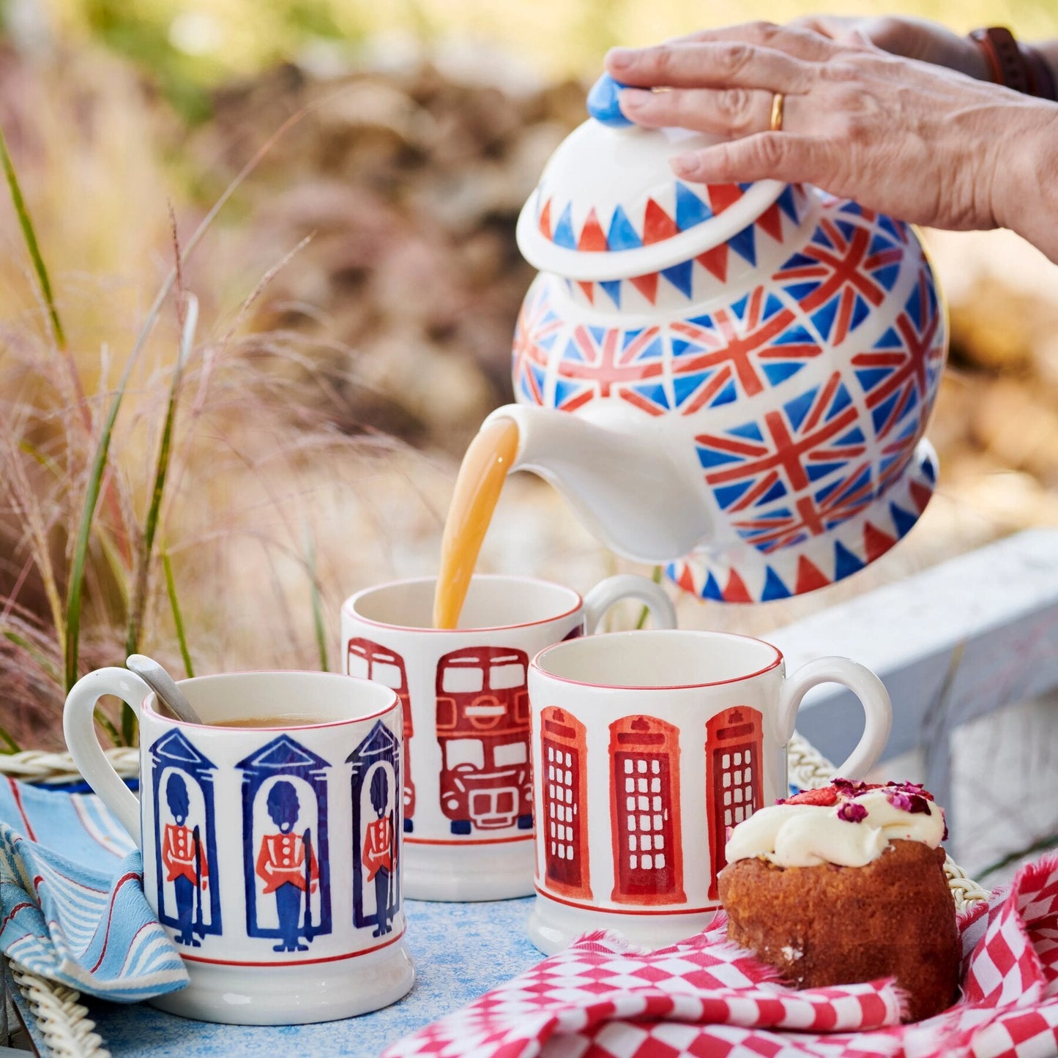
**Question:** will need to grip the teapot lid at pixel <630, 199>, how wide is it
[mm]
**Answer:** 96mm

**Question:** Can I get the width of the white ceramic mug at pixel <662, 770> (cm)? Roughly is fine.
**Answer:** 8cm

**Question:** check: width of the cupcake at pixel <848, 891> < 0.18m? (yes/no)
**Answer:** yes

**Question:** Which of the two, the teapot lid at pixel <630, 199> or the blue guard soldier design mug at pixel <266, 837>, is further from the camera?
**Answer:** the teapot lid

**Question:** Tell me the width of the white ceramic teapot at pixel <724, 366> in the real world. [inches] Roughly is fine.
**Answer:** 8in

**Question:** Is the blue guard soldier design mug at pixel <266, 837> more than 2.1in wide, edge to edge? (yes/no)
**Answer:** yes

